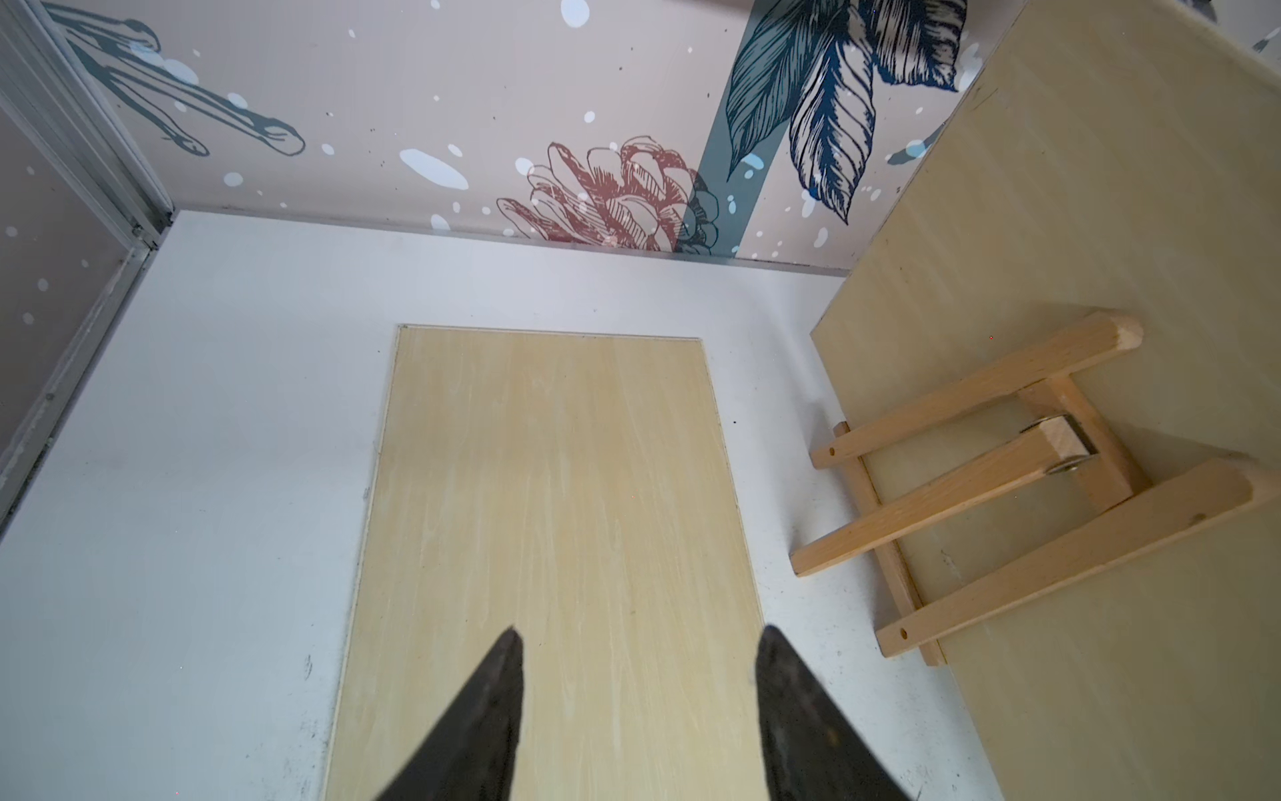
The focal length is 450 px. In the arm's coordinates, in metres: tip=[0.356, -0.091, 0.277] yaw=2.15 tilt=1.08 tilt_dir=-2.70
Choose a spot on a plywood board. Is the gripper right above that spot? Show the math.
Plywood board: at (554, 515)
Where the gripper would land: (545, 692)
Gap right in the picture ~ -0.006 m
Gap up in the picture ~ 0.110 m
Picture right, in the arm's axes = (cos(yaw), sin(yaw)) = (cos(2.15), sin(2.15)) = (-0.547, 0.837)
Picture up, in the arm's axes = (-sin(yaw), cos(yaw)) = (-0.837, -0.547)
Move = gap right * picture right + gap up * picture up = -0.006 * (-0.547, 0.837) + 0.110 * (-0.837, -0.547) = (-0.089, -0.065) m
Target = tip + move = (0.356, -0.091) + (-0.089, -0.065) = (0.267, -0.156) m
Distance to move = sqrt((-0.089)**2 + (-0.065)**2) = 0.110 m
Lined up (within 0.02 m)? 0.110 >= 0.02, so no
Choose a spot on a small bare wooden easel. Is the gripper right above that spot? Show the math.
Small bare wooden easel: at (1149, 515)
Where the gripper would land: (545, 692)
Gap right in the picture ~ 0.233 m
Gap up in the picture ~ 0.054 m
Picture right, in the arm's axes = (cos(yaw), sin(yaw)) = (cos(2.15), sin(2.15)) = (-0.547, 0.837)
Picture up, in the arm's axes = (-sin(yaw), cos(yaw)) = (-0.837, -0.547)
Move = gap right * picture right + gap up * picture up = 0.233 * (-0.547, 0.837) + 0.054 * (-0.837, -0.547) = (-0.173, 0.165) m
Target = tip + move = (0.356, -0.091) + (-0.173, 0.165) = (0.183, 0.074) m
Distance to move = sqrt((-0.173)**2 + 0.165**2) = 0.239 m
Lined up (within 0.02 m)? 0.239 >= 0.02, so no
